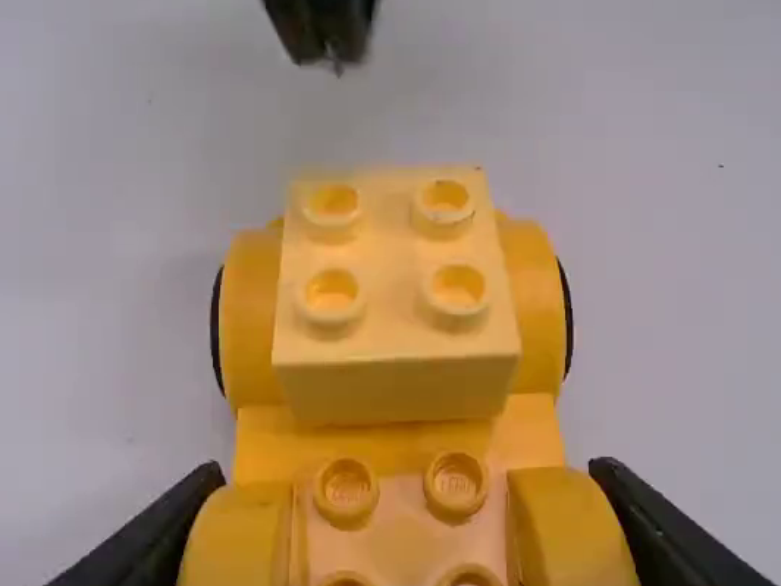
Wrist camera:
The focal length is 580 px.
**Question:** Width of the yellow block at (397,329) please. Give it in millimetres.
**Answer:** 32 mm

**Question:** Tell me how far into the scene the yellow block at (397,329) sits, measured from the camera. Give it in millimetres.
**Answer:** 76 mm

